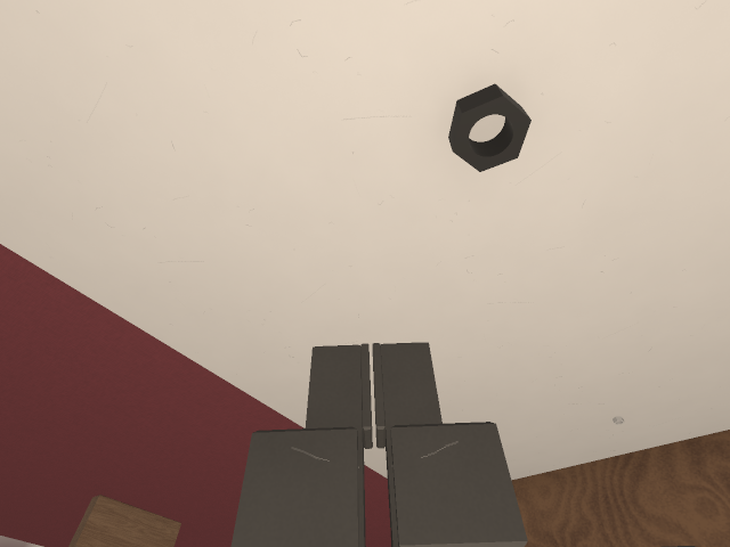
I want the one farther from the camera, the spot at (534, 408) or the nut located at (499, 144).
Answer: the spot at (534, 408)
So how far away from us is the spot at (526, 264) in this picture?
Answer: 0.317 m
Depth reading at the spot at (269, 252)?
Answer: 0.316 m
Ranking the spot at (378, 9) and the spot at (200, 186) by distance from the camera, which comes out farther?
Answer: the spot at (200, 186)
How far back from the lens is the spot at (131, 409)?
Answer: 1.842 m
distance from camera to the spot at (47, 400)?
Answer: 1.811 m
